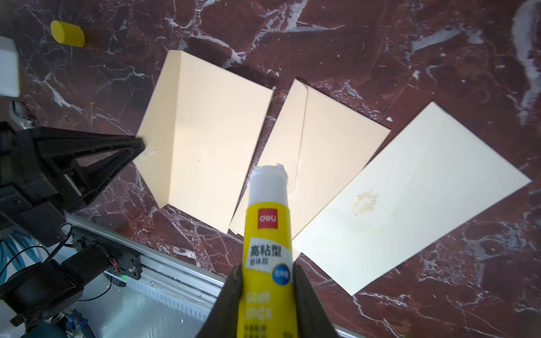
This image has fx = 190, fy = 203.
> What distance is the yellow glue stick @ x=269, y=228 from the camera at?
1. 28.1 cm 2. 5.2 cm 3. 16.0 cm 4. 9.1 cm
4.
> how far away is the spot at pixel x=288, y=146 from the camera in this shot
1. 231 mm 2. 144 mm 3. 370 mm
1.
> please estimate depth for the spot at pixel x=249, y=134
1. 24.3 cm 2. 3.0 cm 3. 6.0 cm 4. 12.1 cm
1.
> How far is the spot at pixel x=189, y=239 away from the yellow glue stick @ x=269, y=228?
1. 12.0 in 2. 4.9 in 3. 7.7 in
1.
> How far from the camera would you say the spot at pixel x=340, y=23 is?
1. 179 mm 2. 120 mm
1.
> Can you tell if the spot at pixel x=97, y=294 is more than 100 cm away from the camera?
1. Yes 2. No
2.
